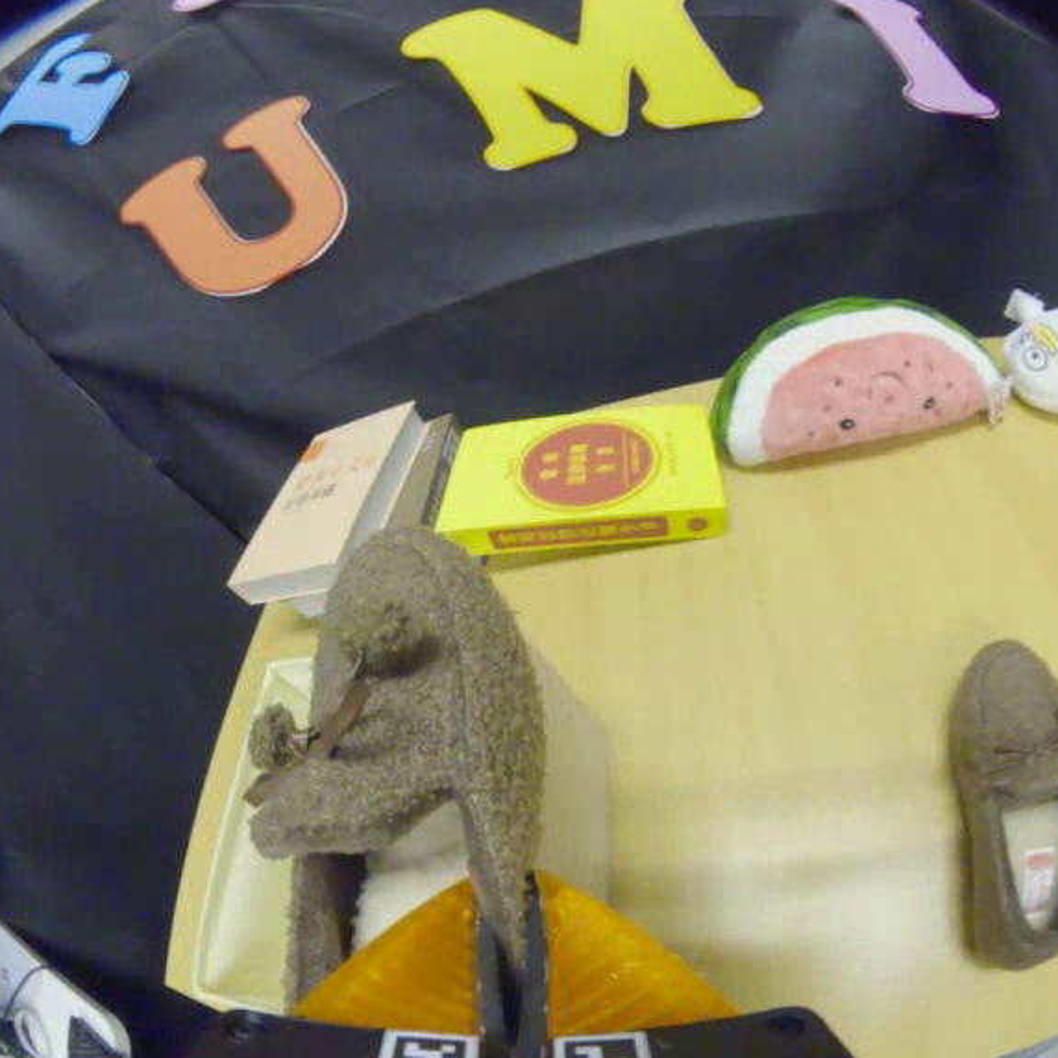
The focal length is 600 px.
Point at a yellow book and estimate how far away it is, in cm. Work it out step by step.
Pixel: (594, 478)
Edges: (445, 489), (718, 468)
Apparent size = √((718 - 445)² + (489 - 468)²) = 274 px
Real size ≈ 26.3 cm
Distance from the camera = focal length · real size / apparent size = 600 · 26.3 / 274 = 57.6 cm
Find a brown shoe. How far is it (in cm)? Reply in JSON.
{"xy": [1021, 737], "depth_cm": 24.0}
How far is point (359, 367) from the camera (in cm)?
77.9
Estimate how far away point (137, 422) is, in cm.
82.3
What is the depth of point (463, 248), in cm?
63.5
